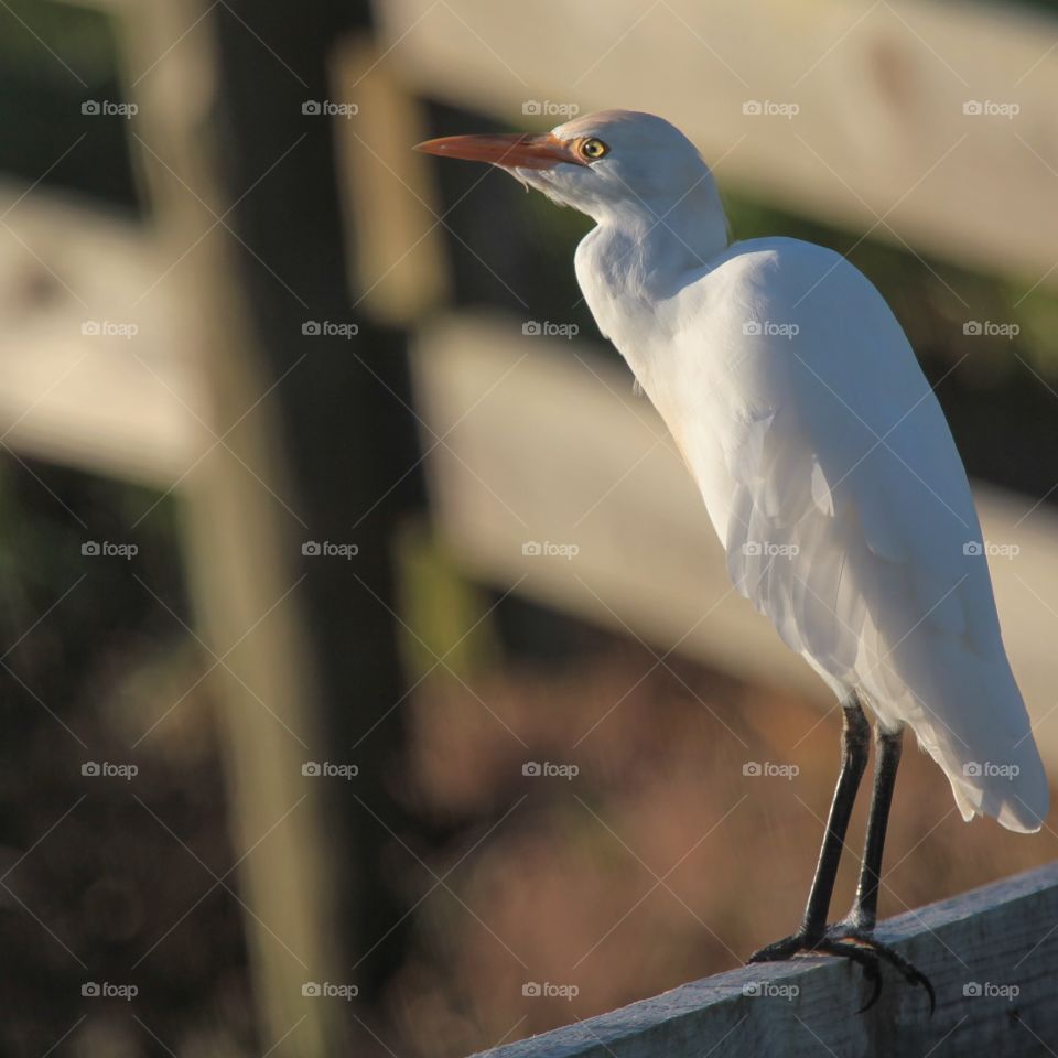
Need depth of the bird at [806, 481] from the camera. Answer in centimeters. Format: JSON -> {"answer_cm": 89.9}
